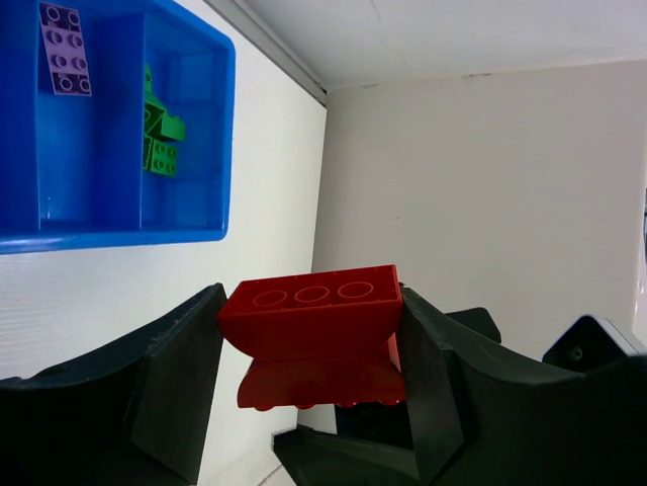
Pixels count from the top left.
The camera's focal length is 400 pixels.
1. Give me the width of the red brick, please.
The red brick: about 57 millimetres.
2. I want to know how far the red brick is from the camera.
Depth: 130 millimetres.
